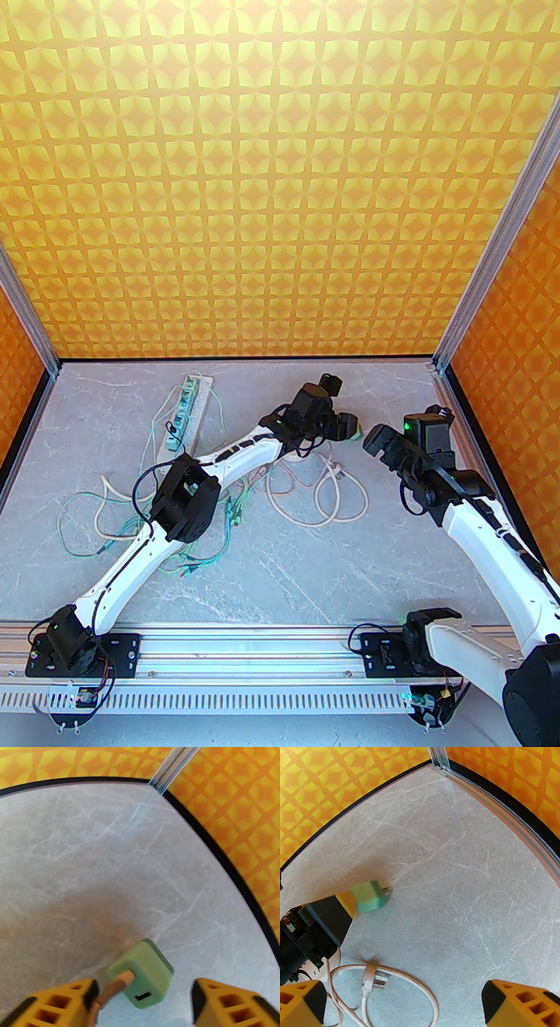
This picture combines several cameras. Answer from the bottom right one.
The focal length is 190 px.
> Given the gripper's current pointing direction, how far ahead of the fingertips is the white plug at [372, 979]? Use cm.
10.0 cm
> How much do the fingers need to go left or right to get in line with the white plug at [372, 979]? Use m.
Left: 0.040 m
